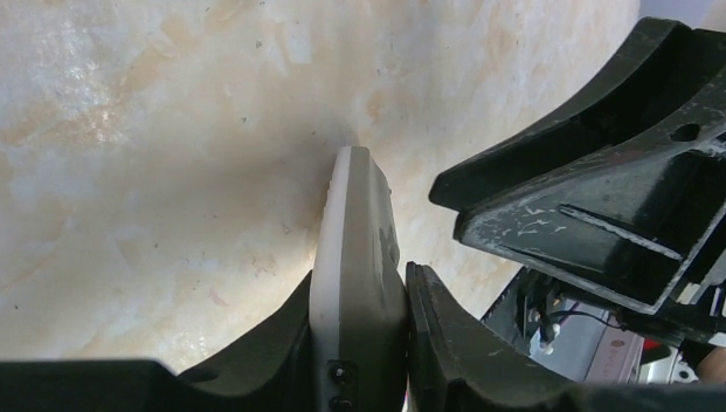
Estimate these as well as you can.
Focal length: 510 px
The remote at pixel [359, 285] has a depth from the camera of 10.5 centimetres.
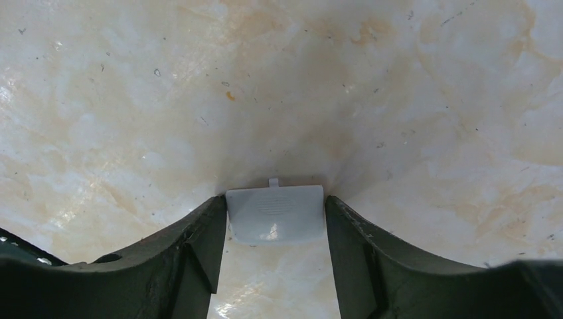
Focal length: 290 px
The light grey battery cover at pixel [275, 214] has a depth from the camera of 14.7 centimetres.
